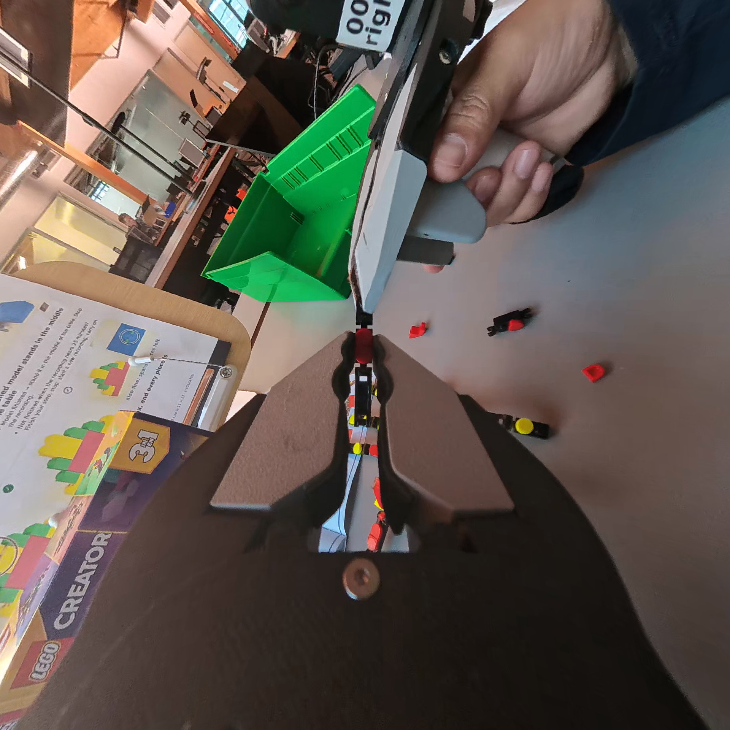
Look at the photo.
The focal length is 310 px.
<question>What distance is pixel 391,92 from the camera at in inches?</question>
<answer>5.9 inches</answer>
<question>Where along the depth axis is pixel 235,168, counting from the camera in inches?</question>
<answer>73.7 inches</answer>
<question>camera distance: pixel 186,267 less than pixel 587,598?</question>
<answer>no</answer>
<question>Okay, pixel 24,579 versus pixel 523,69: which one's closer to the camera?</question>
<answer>pixel 523,69</answer>
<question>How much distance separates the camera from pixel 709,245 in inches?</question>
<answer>5.9 inches</answer>
